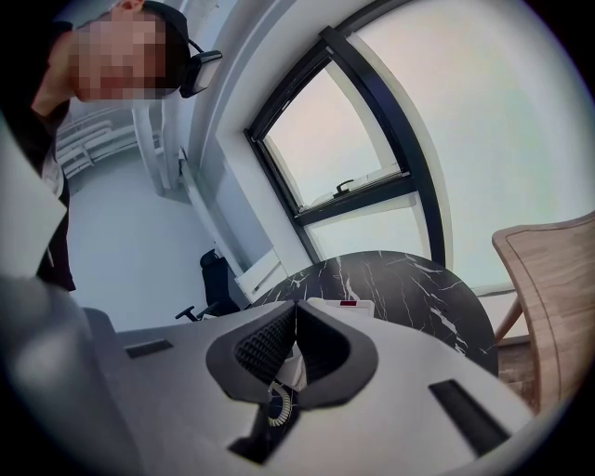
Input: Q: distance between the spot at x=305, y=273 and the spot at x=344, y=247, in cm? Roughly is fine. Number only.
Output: 52
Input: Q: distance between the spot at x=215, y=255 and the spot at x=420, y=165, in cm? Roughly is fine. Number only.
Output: 184
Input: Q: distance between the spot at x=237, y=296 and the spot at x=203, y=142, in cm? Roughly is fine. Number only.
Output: 159
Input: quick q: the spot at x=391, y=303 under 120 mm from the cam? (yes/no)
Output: No
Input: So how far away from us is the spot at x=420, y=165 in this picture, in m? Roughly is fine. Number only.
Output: 0.45
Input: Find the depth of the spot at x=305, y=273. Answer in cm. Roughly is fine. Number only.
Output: 66
